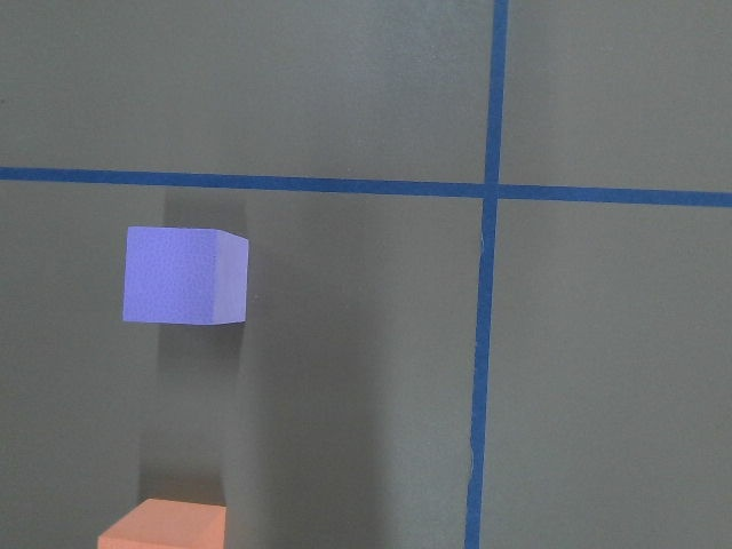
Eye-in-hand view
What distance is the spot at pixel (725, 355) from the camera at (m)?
0.362 metres
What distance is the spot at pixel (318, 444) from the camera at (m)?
0.384 metres
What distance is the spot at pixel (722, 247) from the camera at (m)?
0.364 metres
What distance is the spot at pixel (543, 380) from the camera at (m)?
0.372 metres
